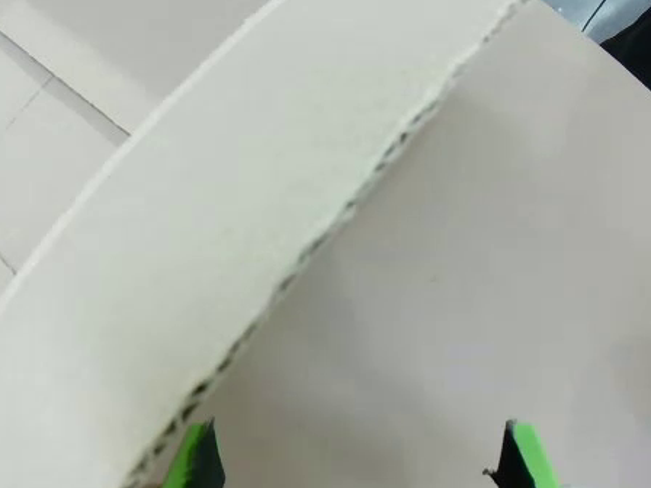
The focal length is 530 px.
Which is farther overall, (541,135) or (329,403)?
(541,135)

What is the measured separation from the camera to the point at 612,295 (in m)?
0.276

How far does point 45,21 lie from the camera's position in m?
0.282

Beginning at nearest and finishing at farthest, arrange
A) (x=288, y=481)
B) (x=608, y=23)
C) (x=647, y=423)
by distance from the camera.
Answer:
(x=288, y=481), (x=647, y=423), (x=608, y=23)

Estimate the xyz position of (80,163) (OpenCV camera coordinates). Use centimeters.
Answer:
(-13.6, -4.6, 26.4)

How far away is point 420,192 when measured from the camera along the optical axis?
0.278m

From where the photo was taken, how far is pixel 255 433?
24.1 cm

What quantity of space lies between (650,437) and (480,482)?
0.119 m

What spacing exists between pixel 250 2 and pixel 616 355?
30.7 cm

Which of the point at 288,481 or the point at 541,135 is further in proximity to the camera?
the point at 541,135

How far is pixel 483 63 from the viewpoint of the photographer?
0.996 feet

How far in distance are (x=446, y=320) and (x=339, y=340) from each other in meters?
0.058

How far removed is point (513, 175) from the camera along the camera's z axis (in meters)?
0.287

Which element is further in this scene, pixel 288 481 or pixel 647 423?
pixel 647 423

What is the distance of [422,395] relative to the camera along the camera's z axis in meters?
0.252

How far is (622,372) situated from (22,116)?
0.388 meters

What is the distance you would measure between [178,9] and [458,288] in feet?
0.772

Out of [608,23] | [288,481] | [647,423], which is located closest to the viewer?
[288,481]

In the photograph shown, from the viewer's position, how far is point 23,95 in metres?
0.271

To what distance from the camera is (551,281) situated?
0.274 metres

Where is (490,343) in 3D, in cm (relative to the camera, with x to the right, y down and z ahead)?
(8.8, 5.2, 26.2)

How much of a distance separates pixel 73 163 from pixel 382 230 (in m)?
0.175

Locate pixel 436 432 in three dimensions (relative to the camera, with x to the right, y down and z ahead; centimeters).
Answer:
(5.7, 9.6, 24.8)
